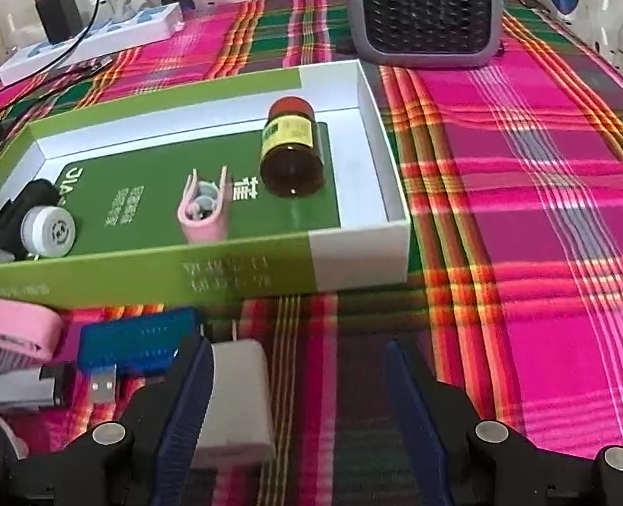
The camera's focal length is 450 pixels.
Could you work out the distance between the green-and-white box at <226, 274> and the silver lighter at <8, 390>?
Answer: around 110 millimetres
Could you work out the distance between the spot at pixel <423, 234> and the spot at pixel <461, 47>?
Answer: around 176 millimetres
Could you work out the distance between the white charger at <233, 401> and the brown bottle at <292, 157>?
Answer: around 118 millimetres
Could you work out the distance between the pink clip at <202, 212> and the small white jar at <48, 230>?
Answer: around 83 millimetres
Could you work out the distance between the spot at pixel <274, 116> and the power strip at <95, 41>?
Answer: around 359 millimetres
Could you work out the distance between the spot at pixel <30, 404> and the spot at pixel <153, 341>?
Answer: around 62 millimetres
